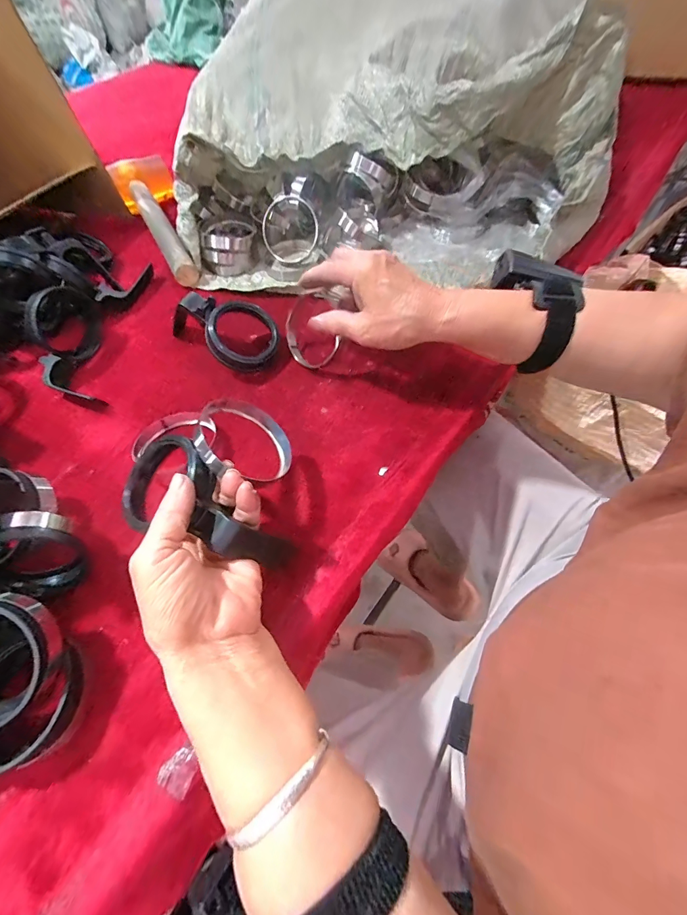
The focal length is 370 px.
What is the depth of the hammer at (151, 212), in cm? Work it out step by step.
Edges: (130, 159), (197, 286)
True size parallel to the image plane ≈ 20.0 cm
Size in pixels = √((197 − 130)² + (286 − 159)²) = 144 px
Depth = focal length × true size ÷ size in pixels = 370 × 20.0 ÷ 144 = 51.4 cm
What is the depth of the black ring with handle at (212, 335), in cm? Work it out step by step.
Edges: (174, 312), (278, 347)
True size parallel to the image plane ≈ 11.0 cm
Size in pixels = √((278 − 174)² + (347 − 312)²) = 110 px
Depth = focal length × true size ÷ size in pixels = 370 × 11.0 ÷ 110 = 37.0 cm
